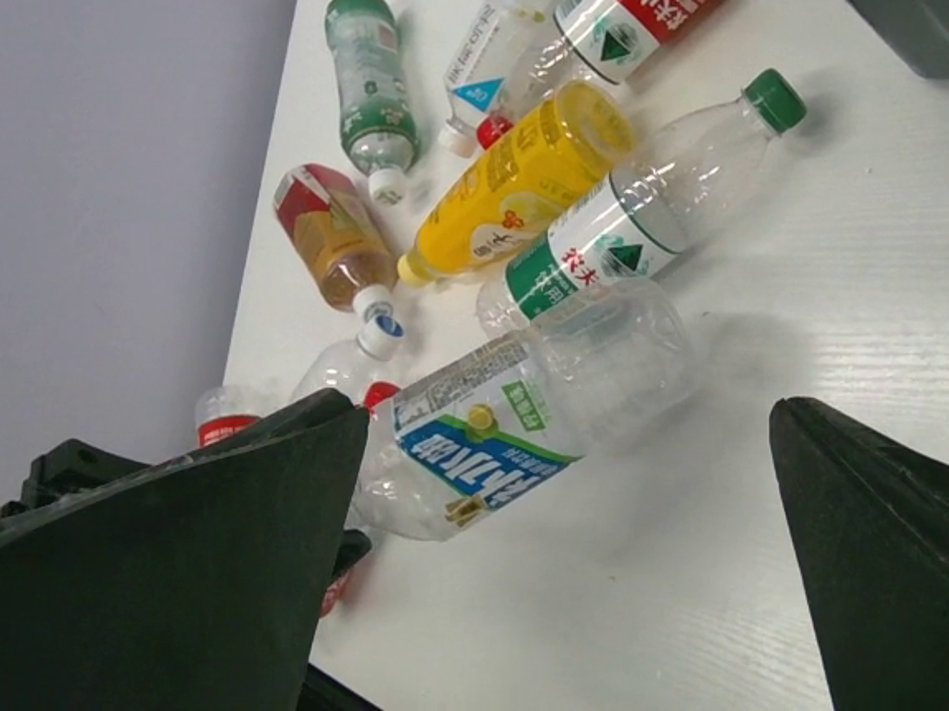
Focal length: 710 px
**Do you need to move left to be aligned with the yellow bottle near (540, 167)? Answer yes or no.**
yes

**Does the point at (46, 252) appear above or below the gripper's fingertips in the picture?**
above

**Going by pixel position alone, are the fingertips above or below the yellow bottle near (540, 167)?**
below

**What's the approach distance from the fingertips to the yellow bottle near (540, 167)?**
approximately 26.1 cm

